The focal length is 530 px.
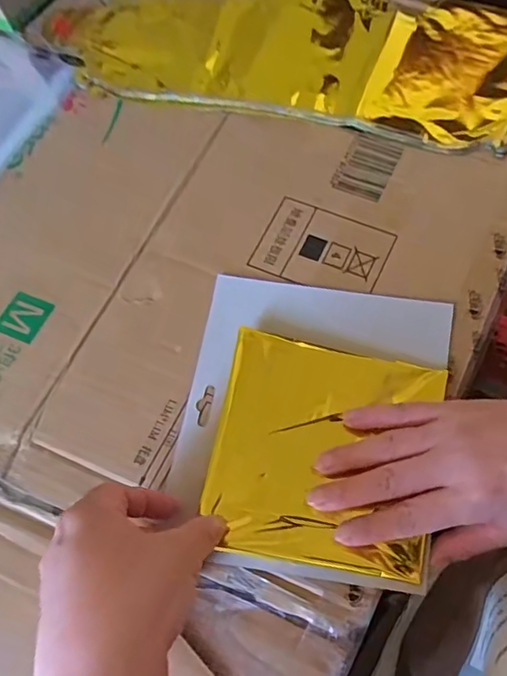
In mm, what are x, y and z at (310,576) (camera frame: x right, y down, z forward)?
(34, 140, 284)

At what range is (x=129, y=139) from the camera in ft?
1.542

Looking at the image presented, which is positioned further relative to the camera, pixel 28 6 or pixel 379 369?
pixel 28 6

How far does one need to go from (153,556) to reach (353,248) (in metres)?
0.256

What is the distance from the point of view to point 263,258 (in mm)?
396

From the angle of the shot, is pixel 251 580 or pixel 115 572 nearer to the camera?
pixel 115 572

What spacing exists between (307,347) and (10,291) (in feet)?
0.719

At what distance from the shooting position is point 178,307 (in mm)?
387

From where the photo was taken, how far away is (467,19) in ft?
1.653

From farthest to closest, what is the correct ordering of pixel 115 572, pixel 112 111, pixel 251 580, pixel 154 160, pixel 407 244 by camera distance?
pixel 112 111 → pixel 154 160 → pixel 407 244 → pixel 251 580 → pixel 115 572

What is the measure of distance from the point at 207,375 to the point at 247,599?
0.479 feet

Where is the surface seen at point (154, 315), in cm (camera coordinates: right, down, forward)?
(-6.3, -1.0, 38.7)

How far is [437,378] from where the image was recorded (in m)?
0.330

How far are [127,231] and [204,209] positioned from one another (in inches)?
2.31

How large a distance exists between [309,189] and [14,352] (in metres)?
0.239

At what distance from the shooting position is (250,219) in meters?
0.403

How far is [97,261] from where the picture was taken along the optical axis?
0.416m

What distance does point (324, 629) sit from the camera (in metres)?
0.271

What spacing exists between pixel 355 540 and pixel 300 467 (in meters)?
0.058

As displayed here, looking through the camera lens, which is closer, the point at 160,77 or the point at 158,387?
the point at 158,387

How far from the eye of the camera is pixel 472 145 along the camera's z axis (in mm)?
420

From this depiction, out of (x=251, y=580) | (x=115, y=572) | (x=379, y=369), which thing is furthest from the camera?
(x=379, y=369)

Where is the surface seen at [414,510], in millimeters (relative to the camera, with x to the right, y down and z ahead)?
(89, 95, 266)
